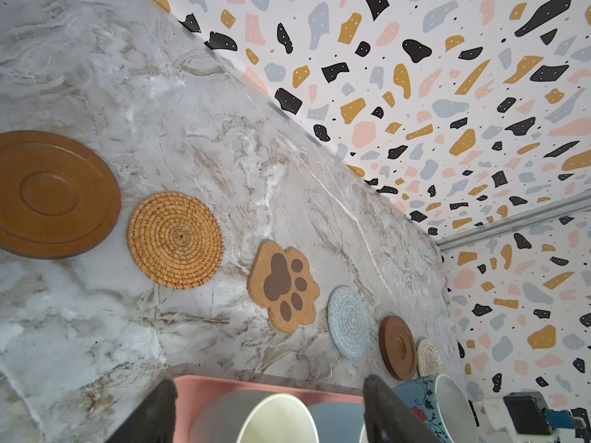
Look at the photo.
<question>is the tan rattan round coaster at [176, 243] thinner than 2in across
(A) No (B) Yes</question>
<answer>A</answer>
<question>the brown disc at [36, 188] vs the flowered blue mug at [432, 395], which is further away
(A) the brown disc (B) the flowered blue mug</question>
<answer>B</answer>
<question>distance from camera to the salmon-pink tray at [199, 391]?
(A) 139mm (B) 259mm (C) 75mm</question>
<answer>B</answer>
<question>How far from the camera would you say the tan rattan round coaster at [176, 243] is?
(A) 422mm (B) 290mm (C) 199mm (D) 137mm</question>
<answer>B</answer>
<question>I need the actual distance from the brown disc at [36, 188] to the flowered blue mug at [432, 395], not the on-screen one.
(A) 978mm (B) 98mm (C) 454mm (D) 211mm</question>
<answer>C</answer>
